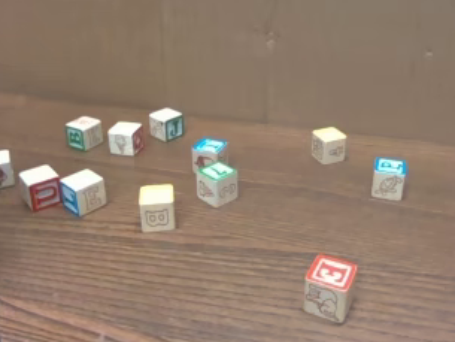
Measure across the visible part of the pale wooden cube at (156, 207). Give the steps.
Real size: about 4.0 cm
Edges: (156, 186), (158, 231)
Size in pixels = sqrt((158 - 156)^2 + (231 - 186)^2) = 45 px
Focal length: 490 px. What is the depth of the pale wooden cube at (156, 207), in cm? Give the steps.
Depth = focal length * real size / size in pixels = 490 * 4.0 / 45 = 43.6 cm
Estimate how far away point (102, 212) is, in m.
0.460
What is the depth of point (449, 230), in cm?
43.4
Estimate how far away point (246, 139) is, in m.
0.611
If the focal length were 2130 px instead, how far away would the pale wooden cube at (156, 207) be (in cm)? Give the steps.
Depth = focal length * real size / size in pixels = 2130 * 4.0 / 45 = 189.3 cm
